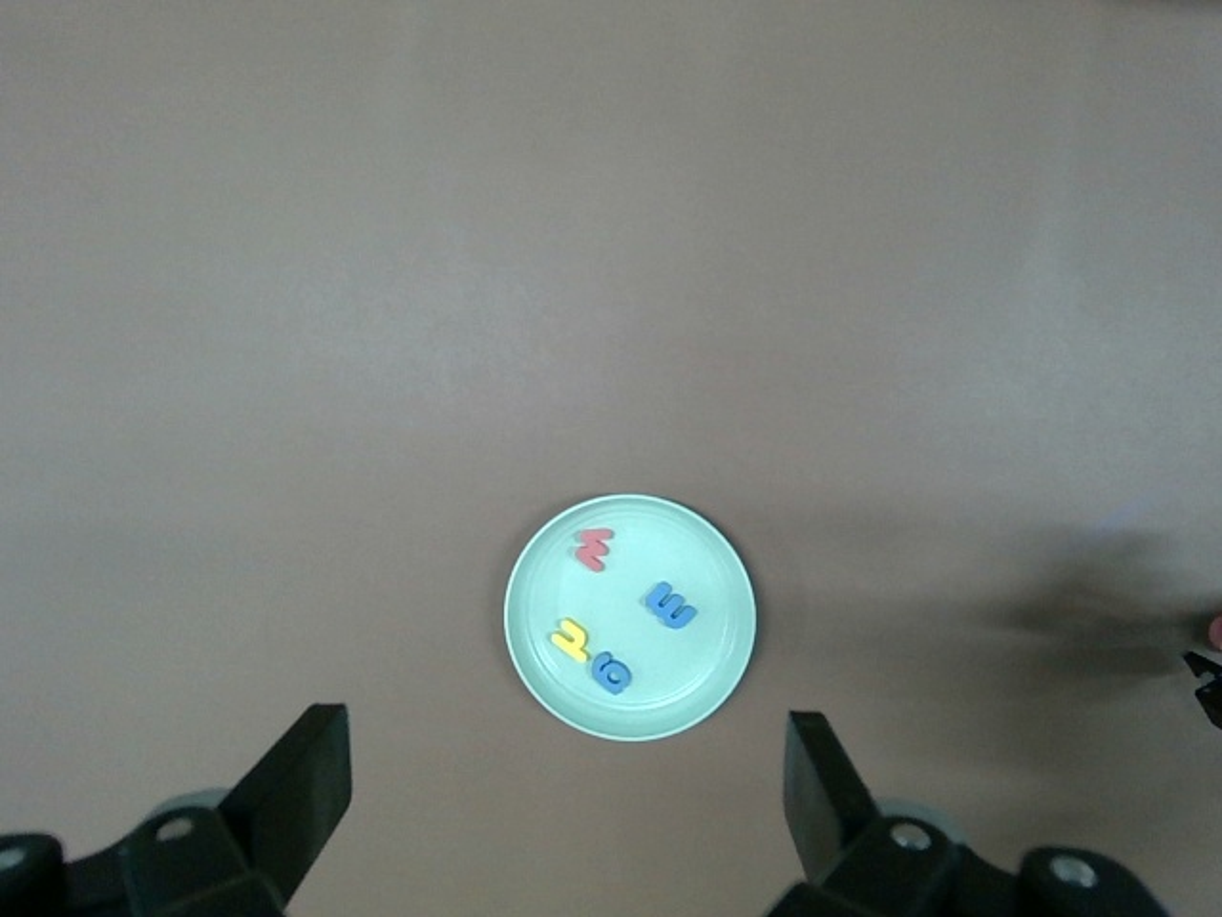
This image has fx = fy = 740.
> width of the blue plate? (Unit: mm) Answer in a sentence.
I'd estimate 199 millimeters.
